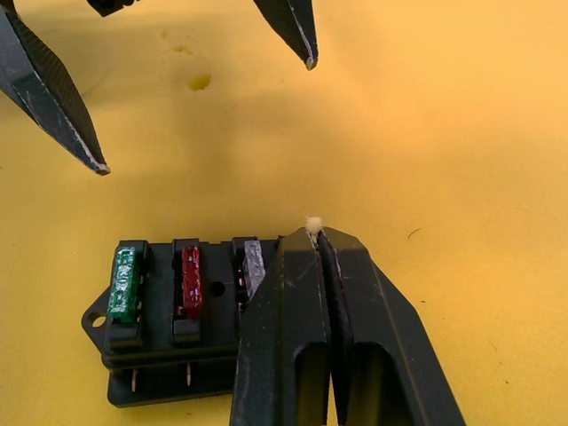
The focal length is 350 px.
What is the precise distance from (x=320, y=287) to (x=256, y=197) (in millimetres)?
86

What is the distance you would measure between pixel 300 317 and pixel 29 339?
4.12 inches

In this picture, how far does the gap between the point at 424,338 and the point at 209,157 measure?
123mm

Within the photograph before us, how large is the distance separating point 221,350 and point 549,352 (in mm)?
110

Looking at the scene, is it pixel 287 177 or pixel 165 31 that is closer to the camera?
pixel 287 177

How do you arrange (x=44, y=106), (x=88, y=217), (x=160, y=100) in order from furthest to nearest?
(x=160, y=100) → (x=88, y=217) → (x=44, y=106)

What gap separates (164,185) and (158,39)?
0.352 feet

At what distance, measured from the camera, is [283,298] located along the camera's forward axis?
0.064m

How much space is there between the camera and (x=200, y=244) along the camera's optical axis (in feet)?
0.392

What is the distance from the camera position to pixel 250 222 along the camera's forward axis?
0.464ft

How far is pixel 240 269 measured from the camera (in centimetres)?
11.5

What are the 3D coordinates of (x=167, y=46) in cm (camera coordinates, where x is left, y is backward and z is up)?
(6.8, -20.0, 9.6)

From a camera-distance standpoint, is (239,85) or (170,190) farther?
(239,85)

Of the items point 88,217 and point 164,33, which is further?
point 164,33

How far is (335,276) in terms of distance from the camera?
0.071 metres

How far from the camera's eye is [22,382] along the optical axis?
0.352 feet

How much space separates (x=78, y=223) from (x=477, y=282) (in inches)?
6.15

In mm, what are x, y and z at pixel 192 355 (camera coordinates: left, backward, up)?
(27, -101, -42)

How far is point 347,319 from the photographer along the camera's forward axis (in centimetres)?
6.2

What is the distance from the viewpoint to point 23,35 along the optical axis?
3.95 inches

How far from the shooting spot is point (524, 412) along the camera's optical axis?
0.107 m

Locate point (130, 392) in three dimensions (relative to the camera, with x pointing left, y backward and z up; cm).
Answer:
(4.6, -10.3, -5.5)

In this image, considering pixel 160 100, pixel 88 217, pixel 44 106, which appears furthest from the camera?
pixel 160 100
